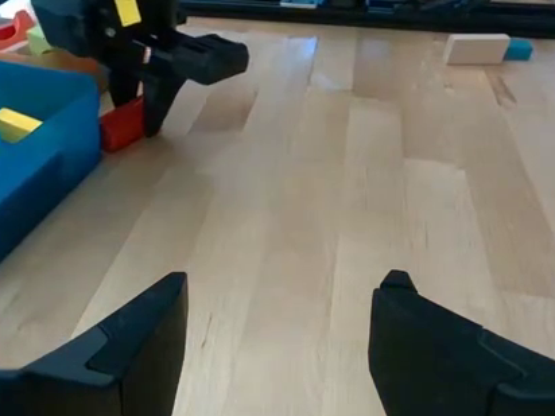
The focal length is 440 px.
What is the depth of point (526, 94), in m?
0.432
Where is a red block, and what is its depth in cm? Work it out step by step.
Pixel: (123, 121)
Edges: (114, 109), (131, 143)
Apparent size = sqrt((131 - 114)^2 + (143 - 109)^2) = 38 px
True size ≈ 3.2 cm
Distance from the camera = focal length * true size / apparent size = 440 * 3.2 / 38 = 37.1 cm
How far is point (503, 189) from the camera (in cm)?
32.7
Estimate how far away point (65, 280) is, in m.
0.275
